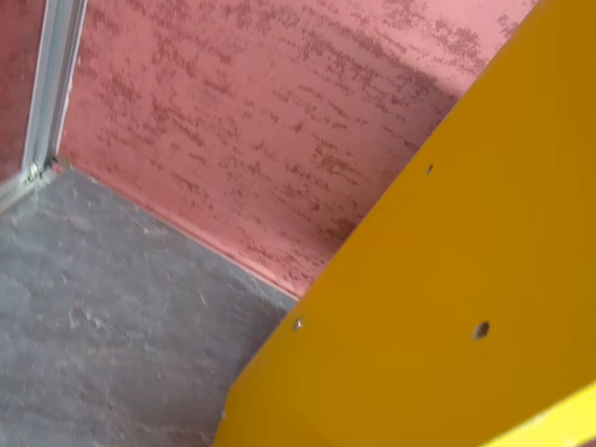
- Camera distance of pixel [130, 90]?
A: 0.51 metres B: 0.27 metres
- A
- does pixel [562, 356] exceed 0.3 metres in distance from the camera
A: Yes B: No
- B
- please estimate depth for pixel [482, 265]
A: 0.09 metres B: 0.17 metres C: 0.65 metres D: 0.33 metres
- B
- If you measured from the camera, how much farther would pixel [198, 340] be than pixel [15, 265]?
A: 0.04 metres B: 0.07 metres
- B
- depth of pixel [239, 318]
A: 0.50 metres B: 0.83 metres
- A
